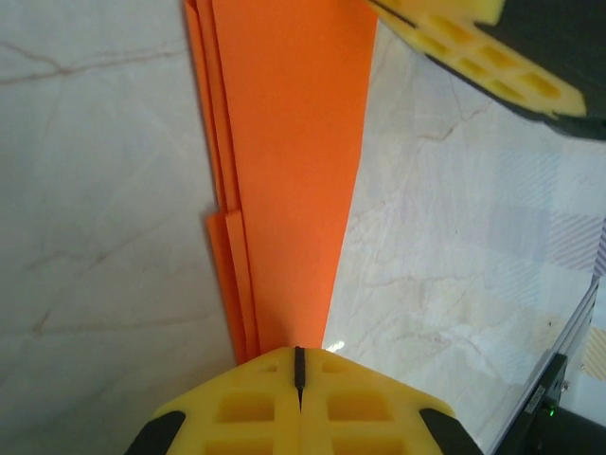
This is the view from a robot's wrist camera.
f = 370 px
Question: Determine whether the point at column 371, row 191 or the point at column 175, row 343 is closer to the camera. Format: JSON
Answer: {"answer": "point at column 175, row 343"}

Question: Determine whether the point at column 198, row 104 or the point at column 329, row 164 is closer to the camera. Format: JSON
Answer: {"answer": "point at column 198, row 104"}

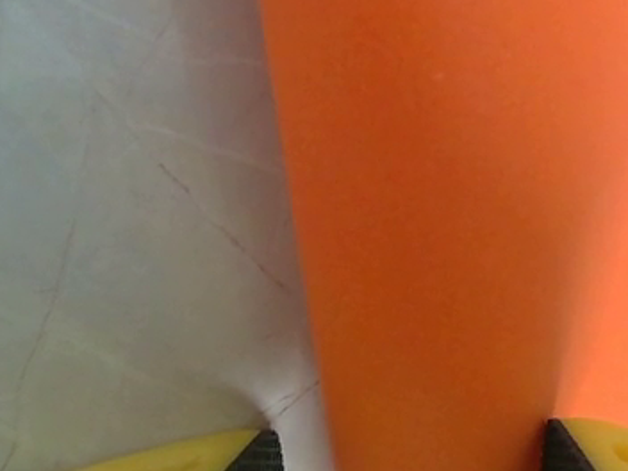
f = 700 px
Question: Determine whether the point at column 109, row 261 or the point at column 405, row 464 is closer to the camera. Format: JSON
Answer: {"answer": "point at column 109, row 261"}

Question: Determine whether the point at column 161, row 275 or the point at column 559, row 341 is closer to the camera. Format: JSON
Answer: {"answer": "point at column 161, row 275"}

